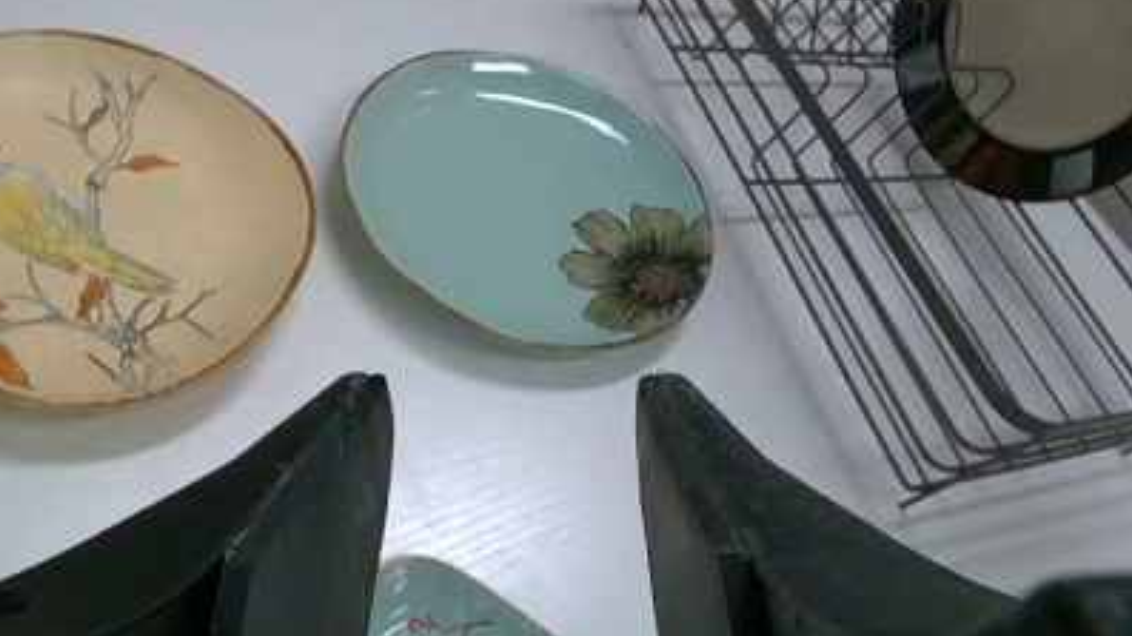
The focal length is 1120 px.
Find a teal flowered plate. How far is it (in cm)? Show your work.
Position in the image: (523, 195)
Edge pixels: (353, 112), (703, 286)
Apparent size = √((703 - 353)² + (286 - 112)²) = 391 px
Real size ≈ 19.5 cm
Distance = focal length · real size / apparent size = 1120 · 19.5 / 391 = 55.9 cm
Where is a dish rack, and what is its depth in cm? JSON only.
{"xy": [1005, 337], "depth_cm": 65.6}
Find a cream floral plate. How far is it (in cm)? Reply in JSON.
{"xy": [47, 212], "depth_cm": 46.6}
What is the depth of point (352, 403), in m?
0.127
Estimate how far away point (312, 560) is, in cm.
10.2
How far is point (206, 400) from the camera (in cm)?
44.8
